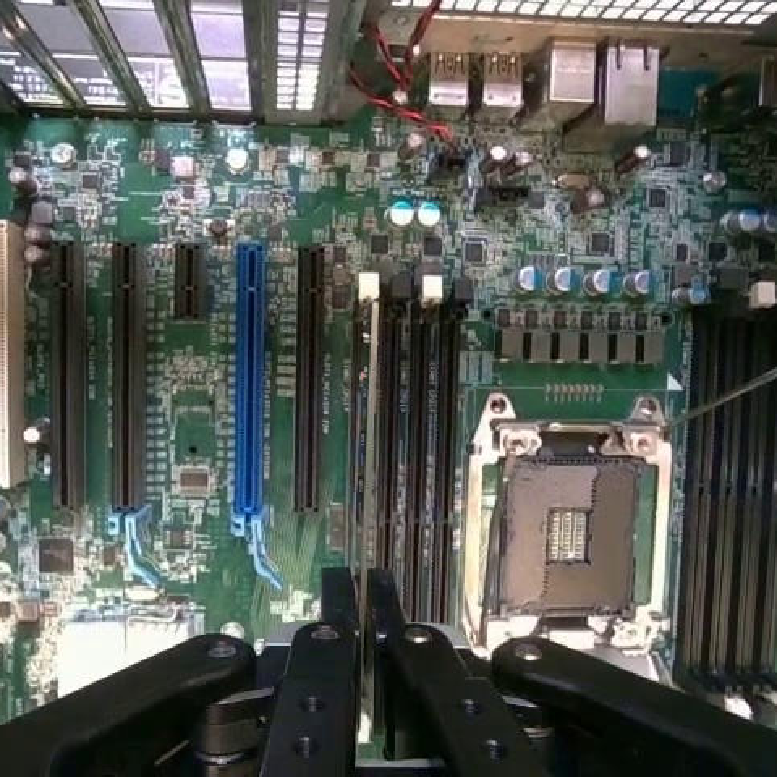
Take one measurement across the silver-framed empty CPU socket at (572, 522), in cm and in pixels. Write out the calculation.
Actual span ≈ 7.8 cm
Edge pixels: (464, 520), (669, 525)
Apparent span = sqrt((669 - 464)^2 + (525 - 520)^2) = 205 px
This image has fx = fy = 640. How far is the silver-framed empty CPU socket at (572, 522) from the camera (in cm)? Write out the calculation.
Distance from the camera = focal length * actual span / apparent span = 640 * 7.8 / 205 = 24.4 cm
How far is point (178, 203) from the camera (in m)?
0.217
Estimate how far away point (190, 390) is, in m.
0.221
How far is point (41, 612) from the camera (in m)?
0.222
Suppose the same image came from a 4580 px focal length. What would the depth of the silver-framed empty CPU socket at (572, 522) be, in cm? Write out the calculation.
Distance from the camera = focal length * actual span / apparent span = 4580 * 7.8 / 205 = 174.3 cm
